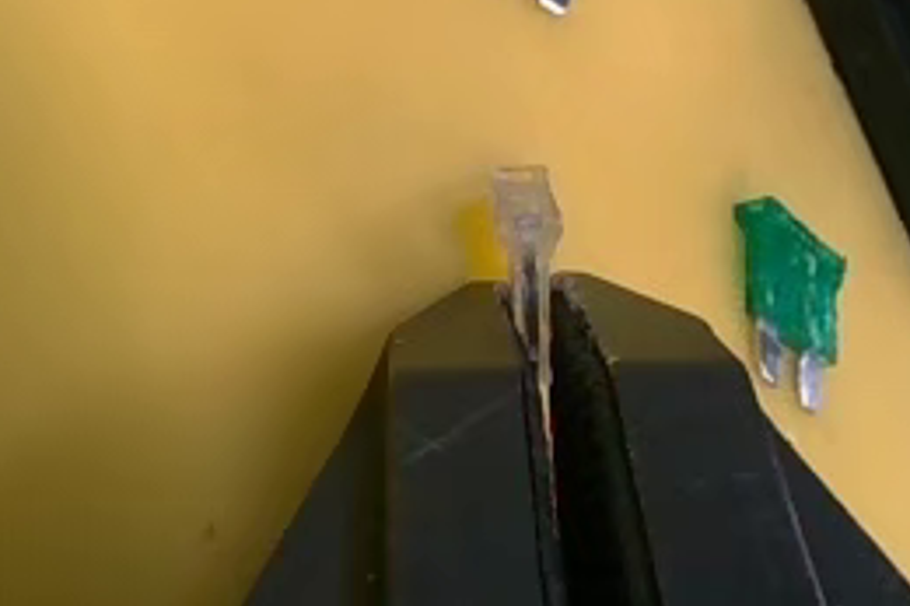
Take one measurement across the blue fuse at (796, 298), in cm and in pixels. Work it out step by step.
Actual size ≈ 2.1 cm
Endpoints: (786, 208), (810, 407)
Size in pixels = √((810 - 786)² + (407 - 208)²) = 200 px
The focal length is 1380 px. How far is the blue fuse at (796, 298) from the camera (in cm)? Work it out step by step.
Depth = focal length · actual size / size in pixels = 1380 · 2.1 / 200 = 14.5 cm
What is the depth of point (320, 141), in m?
0.095
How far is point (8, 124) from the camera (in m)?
0.075
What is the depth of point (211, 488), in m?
0.078
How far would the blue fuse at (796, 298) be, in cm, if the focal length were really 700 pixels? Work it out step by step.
Depth = focal length · actual size / size in pixels = 700 · 2.1 / 200 = 7.3 cm
